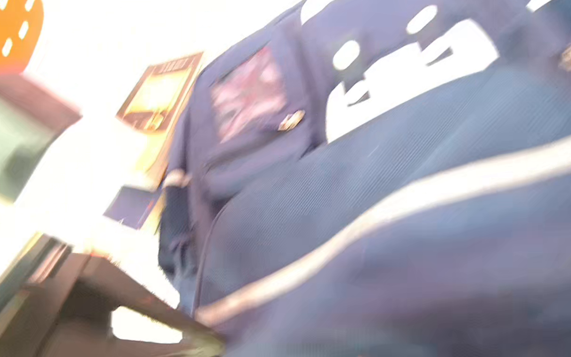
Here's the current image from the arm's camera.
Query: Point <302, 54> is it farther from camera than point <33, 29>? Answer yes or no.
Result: No.
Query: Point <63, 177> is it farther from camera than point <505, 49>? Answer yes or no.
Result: No.
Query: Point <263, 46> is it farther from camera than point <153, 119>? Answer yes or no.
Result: No.
